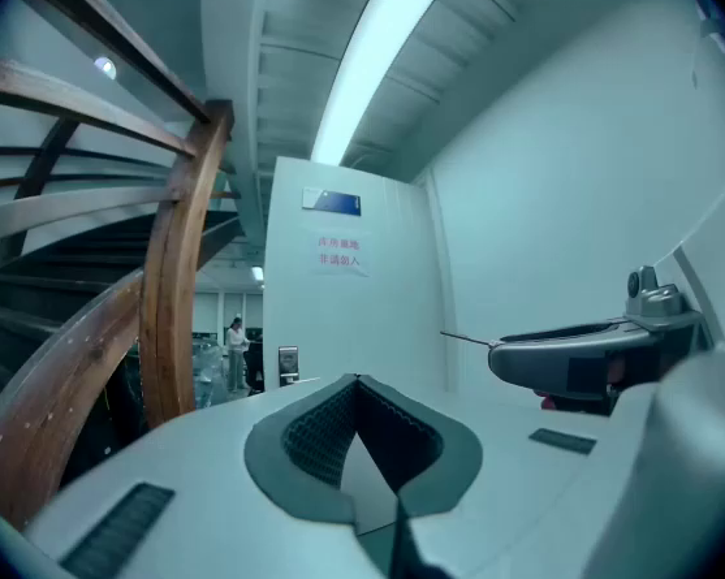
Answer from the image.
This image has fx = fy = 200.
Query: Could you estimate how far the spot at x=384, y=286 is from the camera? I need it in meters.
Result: Looks like 0.88 meters.
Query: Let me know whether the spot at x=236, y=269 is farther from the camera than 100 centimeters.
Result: yes
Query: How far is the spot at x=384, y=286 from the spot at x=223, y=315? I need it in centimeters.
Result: It comes to 370 centimeters.
